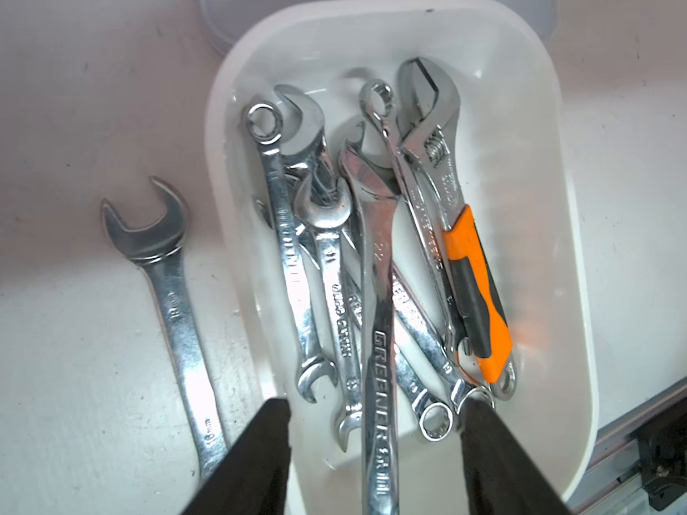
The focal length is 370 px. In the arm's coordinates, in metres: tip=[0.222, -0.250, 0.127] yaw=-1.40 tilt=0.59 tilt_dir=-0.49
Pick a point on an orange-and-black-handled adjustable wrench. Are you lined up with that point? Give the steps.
Orange-and-black-handled adjustable wrench: at (427, 87)
Where the gripper would land: (292, 307)
Offset right in the image ≈ 0.076 m
Offset up in the image ≈ 0.115 m
Image right, in the arm's axes = (cos(yaw), sin(yaw)) = (cos(-1.40), sin(-1.40)) = (0.170, -0.985)
Image up, in the arm's axes = (-sin(yaw), cos(yaw)) = (0.985, 0.170)
Move = offset right × image right + offset up × image up = 0.076 × (0.170, -0.985) + 0.115 × (0.985, 0.170) = (0.126, -0.055) m
Goal = tip + move = (0.222, -0.250) + (0.126, -0.055) = (0.348, -0.305) m
Distance to move = √(0.126² + (-0.055)²) = 0.137 m
Lined up (within 0.02 m)? 0.137 ≥ 0.02, so no
